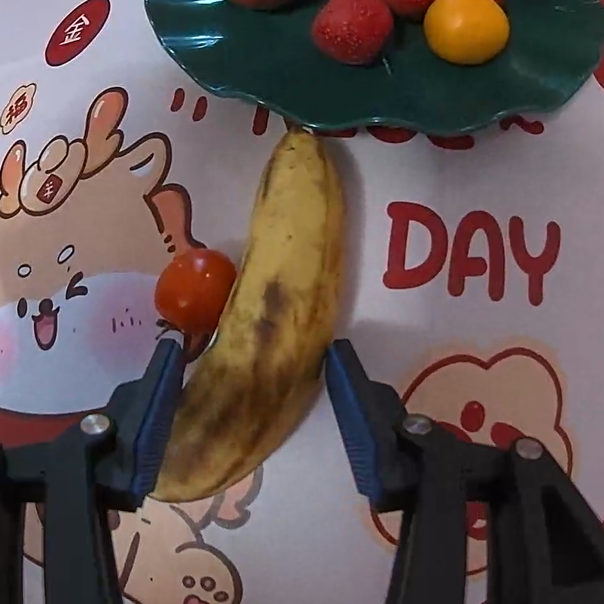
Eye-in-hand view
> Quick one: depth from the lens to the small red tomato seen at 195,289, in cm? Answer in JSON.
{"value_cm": 12.8}
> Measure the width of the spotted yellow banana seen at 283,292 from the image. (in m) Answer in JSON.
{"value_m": 0.033}
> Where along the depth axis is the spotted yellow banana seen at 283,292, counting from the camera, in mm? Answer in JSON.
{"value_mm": 109}
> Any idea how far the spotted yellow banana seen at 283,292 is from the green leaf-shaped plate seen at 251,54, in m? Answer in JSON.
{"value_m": 0.108}
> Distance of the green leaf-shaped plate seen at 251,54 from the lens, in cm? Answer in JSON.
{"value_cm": 15.7}
